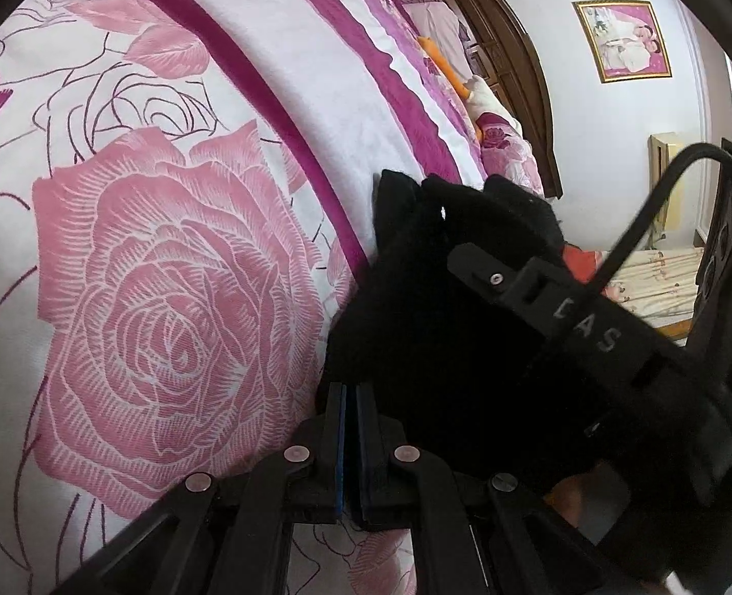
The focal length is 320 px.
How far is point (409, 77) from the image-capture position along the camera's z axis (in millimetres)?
477

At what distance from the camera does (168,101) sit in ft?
0.233

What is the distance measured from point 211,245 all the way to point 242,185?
2.8cm

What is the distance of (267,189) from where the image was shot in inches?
4.25

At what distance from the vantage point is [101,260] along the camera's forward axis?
5.1cm

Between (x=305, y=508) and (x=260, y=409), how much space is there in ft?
0.118

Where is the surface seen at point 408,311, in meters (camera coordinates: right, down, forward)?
(0.021, 0.007, 0.151)

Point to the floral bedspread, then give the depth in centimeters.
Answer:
[170,285], 6.7 centimeters

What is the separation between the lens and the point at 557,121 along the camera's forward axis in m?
1.540

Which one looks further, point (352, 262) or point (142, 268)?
point (352, 262)

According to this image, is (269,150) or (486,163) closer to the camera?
(269,150)

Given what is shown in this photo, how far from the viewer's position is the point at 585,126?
4.886ft

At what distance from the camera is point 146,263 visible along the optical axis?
0.204ft

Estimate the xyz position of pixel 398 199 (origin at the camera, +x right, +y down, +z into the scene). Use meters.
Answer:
(0.022, -0.065, 0.199)

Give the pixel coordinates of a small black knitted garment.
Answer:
(430, 326)

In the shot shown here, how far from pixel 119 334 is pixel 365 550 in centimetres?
12.6

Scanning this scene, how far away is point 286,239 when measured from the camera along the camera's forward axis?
113 mm

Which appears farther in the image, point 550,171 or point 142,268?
point 550,171

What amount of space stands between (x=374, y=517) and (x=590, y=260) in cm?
277.5
